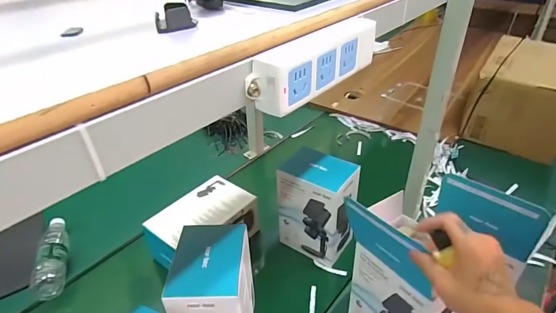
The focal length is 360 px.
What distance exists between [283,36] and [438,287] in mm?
317

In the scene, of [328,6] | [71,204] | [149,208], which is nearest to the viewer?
[328,6]

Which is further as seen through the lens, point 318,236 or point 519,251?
point 318,236

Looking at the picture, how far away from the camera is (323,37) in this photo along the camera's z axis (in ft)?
1.126

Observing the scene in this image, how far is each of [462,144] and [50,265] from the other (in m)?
1.295

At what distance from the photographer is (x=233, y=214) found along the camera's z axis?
2.816 feet

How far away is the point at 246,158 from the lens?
123.4 centimetres

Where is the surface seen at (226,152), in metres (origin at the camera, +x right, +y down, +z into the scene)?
(-0.185, -0.013, 1.281)

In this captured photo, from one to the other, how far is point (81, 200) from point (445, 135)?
1224mm

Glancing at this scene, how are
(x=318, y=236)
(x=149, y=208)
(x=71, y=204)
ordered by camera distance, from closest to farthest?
(x=318, y=236) → (x=71, y=204) → (x=149, y=208)

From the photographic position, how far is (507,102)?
113.1cm

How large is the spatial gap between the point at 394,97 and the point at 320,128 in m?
0.371

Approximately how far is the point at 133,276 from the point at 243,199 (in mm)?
367

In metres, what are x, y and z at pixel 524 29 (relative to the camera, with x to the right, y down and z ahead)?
(1.515, -0.780, 2.161)

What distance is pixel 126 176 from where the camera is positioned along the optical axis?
114.0cm

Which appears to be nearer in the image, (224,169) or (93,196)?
(93,196)

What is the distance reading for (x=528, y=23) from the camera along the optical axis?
2.124 metres

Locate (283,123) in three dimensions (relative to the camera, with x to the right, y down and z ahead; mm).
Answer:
(21, -125, 1374)

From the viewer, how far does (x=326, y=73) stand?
34.5 cm

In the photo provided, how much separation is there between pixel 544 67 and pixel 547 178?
0.460 m

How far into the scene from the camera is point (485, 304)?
14.24 inches

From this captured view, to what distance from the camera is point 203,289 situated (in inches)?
21.68

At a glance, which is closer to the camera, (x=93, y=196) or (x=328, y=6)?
(x=328, y=6)
